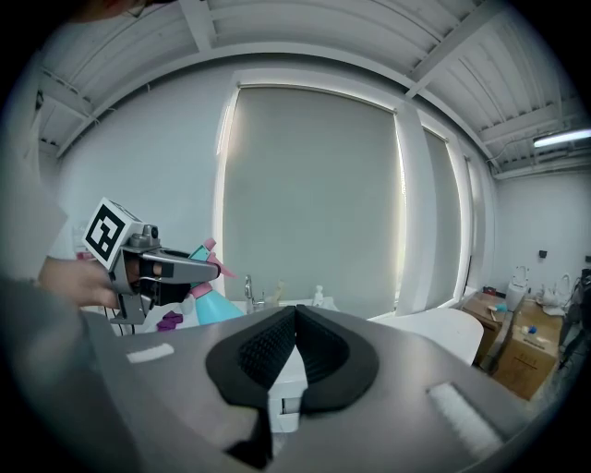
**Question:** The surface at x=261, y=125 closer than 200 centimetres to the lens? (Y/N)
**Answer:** Y

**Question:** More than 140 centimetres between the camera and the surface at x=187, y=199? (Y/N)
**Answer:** N

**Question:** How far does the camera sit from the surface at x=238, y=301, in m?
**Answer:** It's 0.828 metres away.

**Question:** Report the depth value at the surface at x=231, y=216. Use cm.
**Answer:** That's 87.5 centimetres.

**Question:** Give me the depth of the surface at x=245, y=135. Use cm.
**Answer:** Depth: 85.3 centimetres.

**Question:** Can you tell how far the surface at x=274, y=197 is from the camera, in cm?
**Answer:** 90.6 centimetres or so.

